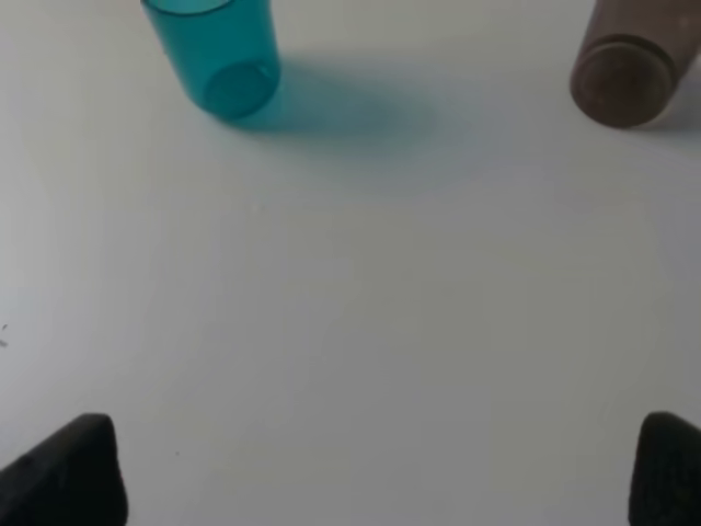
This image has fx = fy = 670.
What is the distance between the camera and the spot at (x=169, y=430)? (Unit: cm) Leave out the unit.
36.1
What is the distance between the camera and the spot at (x=153, y=93)? (Unit: cm) Leave out the unit.
44.1
What is the distance between the camera and the spot at (x=116, y=22)? (Unit: cm) Leave out the unit.
46.2
What is the distance between the camera and the spot at (x=567, y=381)? (Unit: cm) Leave out the unit.
36.1
What is the distance between the camera and the spot at (x=561, y=236)? (Unit: cm) Leave out the unit.
39.5
What is the distance between the camera and the spot at (x=342, y=149)? (Unit: cm) Leave out the unit.
42.2
